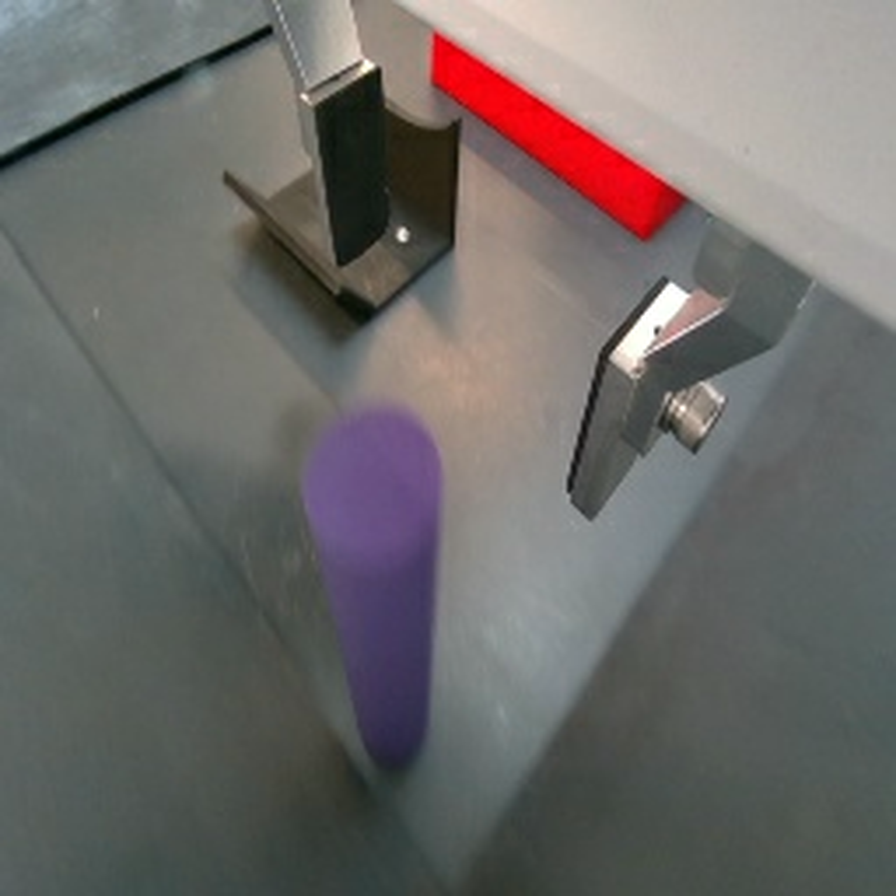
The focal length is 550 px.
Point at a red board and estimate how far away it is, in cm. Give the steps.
Pixel: (631, 194)
Endpoints: (436, 47), (665, 220)
Size in pixels = sqrt((665 - 436)**2 + (220 - 47)**2) = 287 px
Real size ~ 22.5 cm
Depth = focal length * real size / size in pixels = 550 * 22.5 / 287 = 43.1 cm
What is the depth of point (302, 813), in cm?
19.8
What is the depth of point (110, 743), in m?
0.176
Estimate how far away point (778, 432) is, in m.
0.299
